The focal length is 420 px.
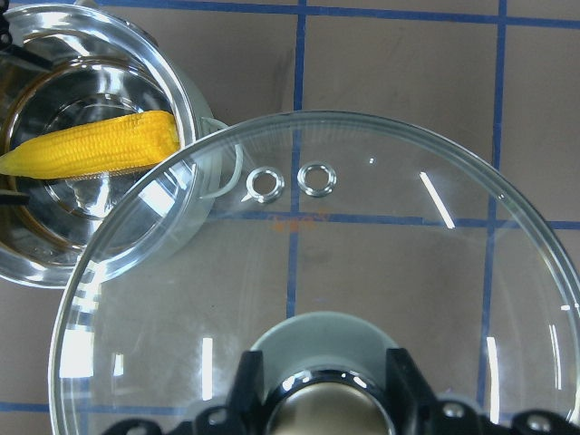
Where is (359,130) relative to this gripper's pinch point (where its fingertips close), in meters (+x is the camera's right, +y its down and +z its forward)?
(0.018, -0.098, 0.032)

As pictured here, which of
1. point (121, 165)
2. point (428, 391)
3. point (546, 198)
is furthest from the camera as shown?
point (546, 198)

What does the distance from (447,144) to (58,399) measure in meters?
0.206

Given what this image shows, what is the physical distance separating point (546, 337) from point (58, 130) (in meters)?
0.466

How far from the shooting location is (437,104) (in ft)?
1.608

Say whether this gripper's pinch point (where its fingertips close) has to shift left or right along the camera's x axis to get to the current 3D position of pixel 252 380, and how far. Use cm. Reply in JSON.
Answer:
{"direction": "left", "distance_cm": 2.4}

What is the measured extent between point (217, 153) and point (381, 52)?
13.92 inches

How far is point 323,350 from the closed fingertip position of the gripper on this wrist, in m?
0.019

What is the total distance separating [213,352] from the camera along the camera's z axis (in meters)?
0.233

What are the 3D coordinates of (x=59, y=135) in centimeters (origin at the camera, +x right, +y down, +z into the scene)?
(-22.4, -7.5, 39.6)

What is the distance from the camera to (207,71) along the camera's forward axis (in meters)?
0.481

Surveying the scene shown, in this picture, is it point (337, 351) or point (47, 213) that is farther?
point (47, 213)

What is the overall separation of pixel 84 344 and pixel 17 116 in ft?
1.092

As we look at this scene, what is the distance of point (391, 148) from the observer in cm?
19.6

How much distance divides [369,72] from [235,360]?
370 millimetres

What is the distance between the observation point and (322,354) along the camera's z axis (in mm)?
144

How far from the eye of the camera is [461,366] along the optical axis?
0.496m

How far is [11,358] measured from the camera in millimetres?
493

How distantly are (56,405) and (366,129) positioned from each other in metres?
0.185

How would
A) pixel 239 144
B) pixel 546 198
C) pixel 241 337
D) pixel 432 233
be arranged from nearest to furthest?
1. pixel 239 144
2. pixel 241 337
3. pixel 432 233
4. pixel 546 198

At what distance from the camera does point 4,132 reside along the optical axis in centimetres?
41.8

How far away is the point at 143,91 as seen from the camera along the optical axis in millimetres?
424

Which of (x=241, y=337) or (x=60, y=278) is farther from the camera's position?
(x=60, y=278)

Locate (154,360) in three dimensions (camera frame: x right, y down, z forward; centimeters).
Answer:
(-7.3, 7.6, 21.7)

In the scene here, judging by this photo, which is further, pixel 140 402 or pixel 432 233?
pixel 432 233

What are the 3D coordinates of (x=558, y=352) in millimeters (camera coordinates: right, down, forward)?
(121, 64, 192)

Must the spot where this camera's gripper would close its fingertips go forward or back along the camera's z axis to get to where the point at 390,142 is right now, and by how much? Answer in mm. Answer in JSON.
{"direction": "forward", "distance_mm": 34}
